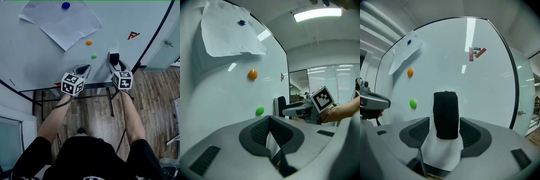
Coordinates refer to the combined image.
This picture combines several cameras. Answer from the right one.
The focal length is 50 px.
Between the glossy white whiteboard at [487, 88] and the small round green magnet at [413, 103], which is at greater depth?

The small round green magnet

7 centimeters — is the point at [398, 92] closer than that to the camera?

No

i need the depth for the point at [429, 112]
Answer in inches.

5.6 inches

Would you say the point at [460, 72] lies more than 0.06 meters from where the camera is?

Yes

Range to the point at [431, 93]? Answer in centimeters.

14.5 centimeters

